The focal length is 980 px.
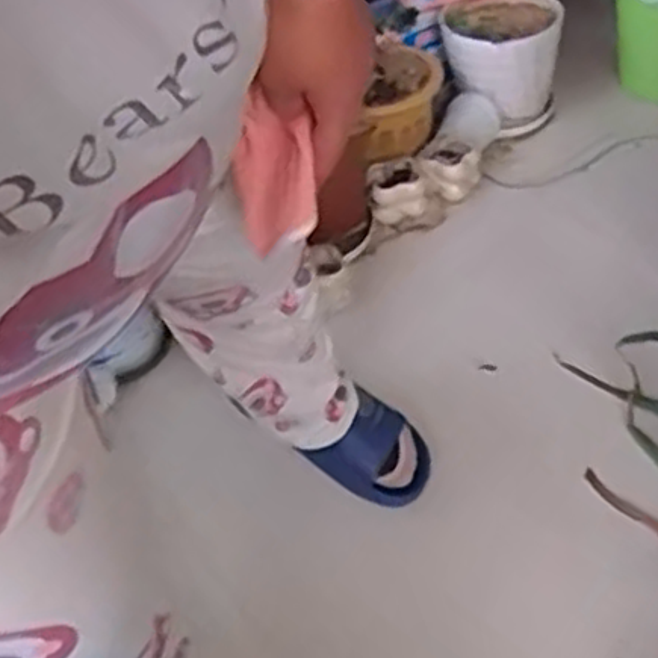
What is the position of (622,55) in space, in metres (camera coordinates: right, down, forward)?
(0.595, -0.555, 1.887)

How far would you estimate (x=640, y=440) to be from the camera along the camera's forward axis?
1268 mm

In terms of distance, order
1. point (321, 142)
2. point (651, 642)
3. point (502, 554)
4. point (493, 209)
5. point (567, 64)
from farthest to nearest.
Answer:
point (567, 64), point (493, 209), point (502, 554), point (651, 642), point (321, 142)

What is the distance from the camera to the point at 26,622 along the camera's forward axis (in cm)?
65.7

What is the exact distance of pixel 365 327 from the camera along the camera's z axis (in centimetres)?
151.6

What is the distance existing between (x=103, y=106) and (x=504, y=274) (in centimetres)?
129.1

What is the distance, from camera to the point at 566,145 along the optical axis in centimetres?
178.3

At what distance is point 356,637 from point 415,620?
7.1 centimetres

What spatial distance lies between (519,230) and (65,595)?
1.11m

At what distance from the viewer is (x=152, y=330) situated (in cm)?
149.6

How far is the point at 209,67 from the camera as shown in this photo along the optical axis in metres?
0.31

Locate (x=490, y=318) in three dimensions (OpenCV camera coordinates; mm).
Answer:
(249, -17, 1477)

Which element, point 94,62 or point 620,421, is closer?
point 94,62

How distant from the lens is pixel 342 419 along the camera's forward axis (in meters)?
1.21

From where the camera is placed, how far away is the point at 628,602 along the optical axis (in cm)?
111.9

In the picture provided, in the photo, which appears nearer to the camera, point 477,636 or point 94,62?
point 94,62

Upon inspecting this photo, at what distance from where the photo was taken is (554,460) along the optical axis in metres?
1.27

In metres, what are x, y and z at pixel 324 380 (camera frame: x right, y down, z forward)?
(-0.002, 0.059, 1.181)

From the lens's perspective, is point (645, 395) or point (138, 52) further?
point (645, 395)

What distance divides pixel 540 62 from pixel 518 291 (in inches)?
19.36

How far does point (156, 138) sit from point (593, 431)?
1.07 m

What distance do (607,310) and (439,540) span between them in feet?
1.43

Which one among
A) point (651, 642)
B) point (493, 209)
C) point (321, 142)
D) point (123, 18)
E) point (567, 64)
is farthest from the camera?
point (567, 64)
